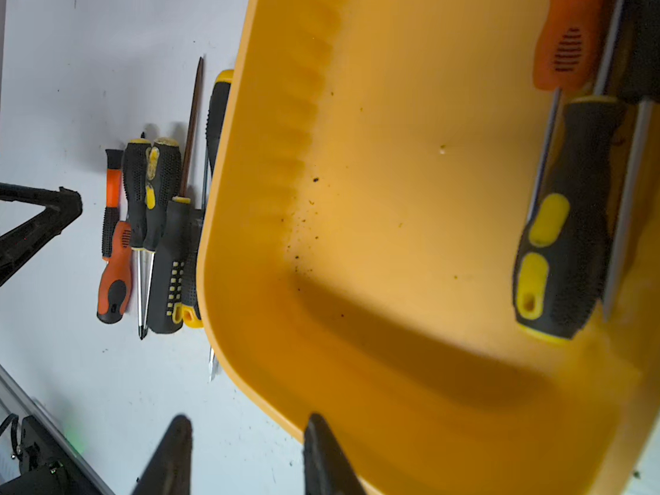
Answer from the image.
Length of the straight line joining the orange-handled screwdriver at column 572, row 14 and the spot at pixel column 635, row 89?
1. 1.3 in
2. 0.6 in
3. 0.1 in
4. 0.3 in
1

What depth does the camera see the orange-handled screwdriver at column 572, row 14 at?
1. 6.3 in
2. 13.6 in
1

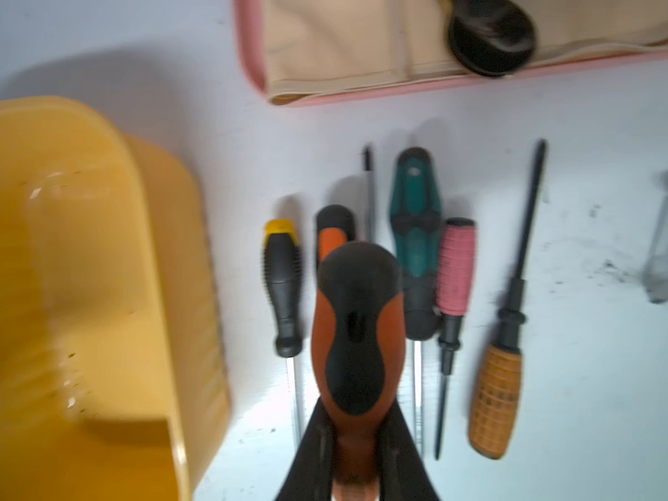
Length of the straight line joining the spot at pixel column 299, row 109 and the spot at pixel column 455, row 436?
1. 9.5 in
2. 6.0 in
1

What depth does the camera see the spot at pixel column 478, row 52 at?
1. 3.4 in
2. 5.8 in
2

